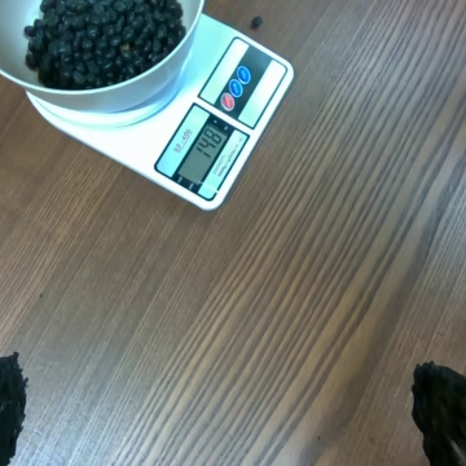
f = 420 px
1. How far to go forward till I'm level with the scale at pixel 215,136?
Around 0.282 metres
2. how far is the scale at pixel 215,136 off the gripper centerline, left or right?
Left 0.012 metres
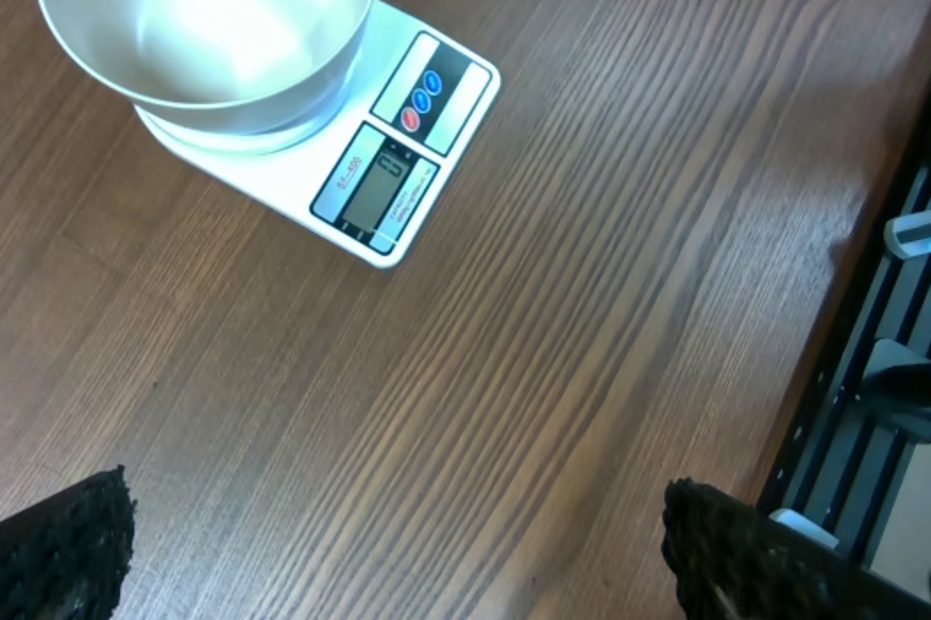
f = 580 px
3. How far to go forward till I'm level with the white scale at pixel 373,170?
Around 0.276 metres
4. how far is the white scale at pixel 373,170 off the gripper centerline, left or right?
Left 0.023 metres
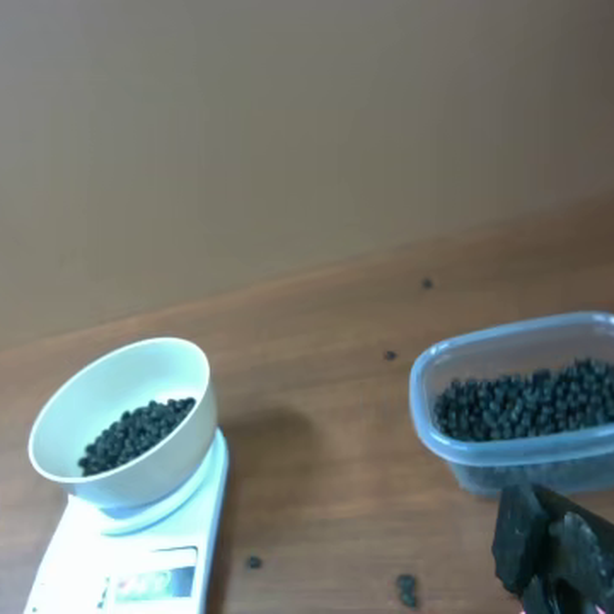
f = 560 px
5. How far to go forward till I'm level with the white scale at pixel 140,572?
Around 0.226 metres
6. how far is the white bowl at pixel 125,427 off the gripper centerline, left or right?
Left 0.112 metres
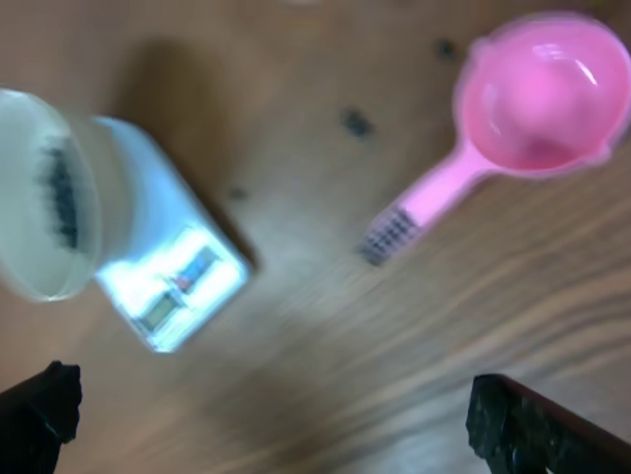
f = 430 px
7. How far to go forward till I'm level with the scoop at pixel 540,96?
Around 0.152 metres
8. how far is the scoop at pixel 540,96 off the gripper centerline, left or right?
Right 0.133 metres
